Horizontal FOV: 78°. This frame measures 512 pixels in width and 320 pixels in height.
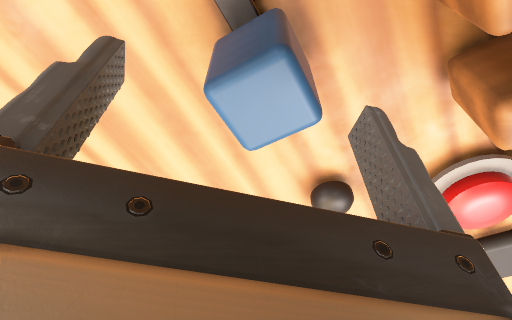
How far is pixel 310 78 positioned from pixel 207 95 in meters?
0.070

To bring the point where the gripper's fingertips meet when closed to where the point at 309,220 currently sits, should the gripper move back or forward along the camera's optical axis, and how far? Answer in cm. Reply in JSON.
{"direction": "back", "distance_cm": 8.1}

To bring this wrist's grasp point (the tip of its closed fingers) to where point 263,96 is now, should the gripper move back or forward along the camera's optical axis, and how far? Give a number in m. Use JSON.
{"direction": "forward", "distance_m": 0.041}

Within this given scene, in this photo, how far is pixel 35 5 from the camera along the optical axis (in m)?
0.241

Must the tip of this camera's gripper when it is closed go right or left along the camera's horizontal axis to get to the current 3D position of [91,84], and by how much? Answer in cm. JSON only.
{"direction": "left", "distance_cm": 5.1}

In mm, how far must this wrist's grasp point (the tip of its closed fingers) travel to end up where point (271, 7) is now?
126

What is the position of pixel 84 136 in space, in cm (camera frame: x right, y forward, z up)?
(-5.8, 10.8, 0.8)

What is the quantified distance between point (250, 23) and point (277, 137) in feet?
0.280

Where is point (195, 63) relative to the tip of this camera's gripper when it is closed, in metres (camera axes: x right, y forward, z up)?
(-0.048, 0.122, 0.051)

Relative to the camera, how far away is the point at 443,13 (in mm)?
244

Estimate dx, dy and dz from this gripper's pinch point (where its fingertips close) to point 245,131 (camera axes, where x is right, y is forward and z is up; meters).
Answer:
(-0.003, 0.057, -0.013)

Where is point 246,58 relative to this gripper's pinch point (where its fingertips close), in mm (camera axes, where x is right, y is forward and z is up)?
(-2, 34, 27)

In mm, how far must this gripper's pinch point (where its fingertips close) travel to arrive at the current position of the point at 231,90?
41

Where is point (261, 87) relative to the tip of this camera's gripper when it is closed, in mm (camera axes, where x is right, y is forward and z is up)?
(7, 37, 11)

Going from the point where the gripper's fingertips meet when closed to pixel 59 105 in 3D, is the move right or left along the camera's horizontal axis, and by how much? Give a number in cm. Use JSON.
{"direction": "left", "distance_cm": 5.3}

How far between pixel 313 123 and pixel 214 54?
0.083m

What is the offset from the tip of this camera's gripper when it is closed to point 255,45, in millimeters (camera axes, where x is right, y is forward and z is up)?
(3, 41, 37)

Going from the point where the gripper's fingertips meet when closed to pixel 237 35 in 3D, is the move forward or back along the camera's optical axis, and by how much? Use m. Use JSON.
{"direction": "forward", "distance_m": 0.073}

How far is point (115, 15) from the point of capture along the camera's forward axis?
0.246 m

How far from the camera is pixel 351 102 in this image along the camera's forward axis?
0.970ft
